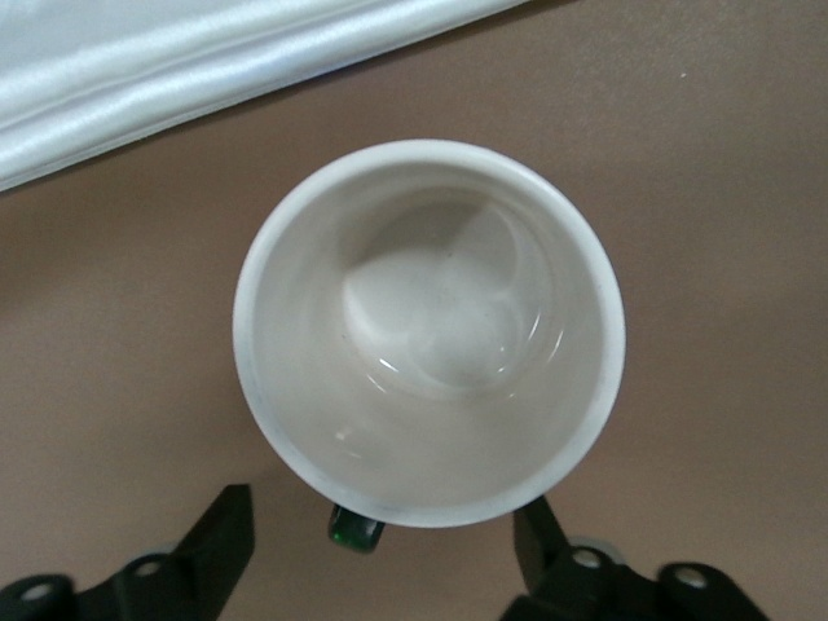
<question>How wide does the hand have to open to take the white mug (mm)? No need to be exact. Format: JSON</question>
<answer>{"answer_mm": 103}</answer>
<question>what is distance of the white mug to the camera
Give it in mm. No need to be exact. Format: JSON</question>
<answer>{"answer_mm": 193}</answer>
